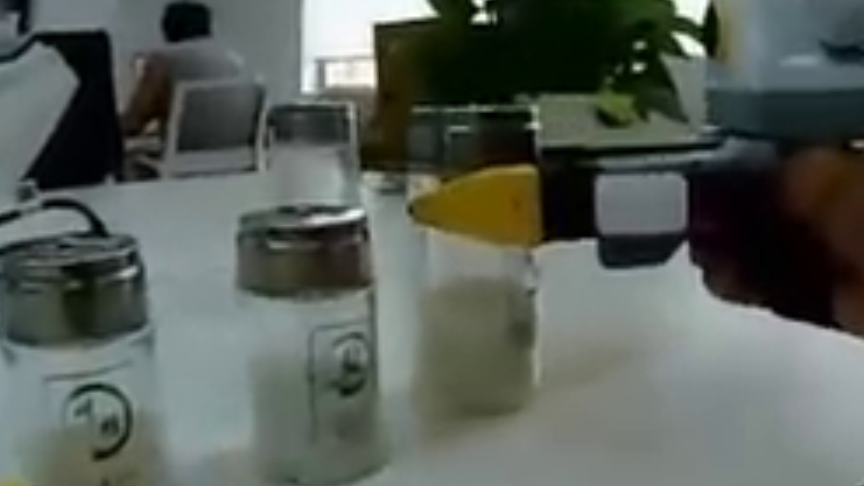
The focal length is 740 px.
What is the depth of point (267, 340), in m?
0.22
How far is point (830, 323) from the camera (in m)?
0.25
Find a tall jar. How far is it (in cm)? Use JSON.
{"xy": [75, 337], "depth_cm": 16.5}
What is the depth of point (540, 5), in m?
0.94
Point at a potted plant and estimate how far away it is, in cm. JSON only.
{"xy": [571, 33], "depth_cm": 93.0}
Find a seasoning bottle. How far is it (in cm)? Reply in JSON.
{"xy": [302, 253], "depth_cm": 22.1}
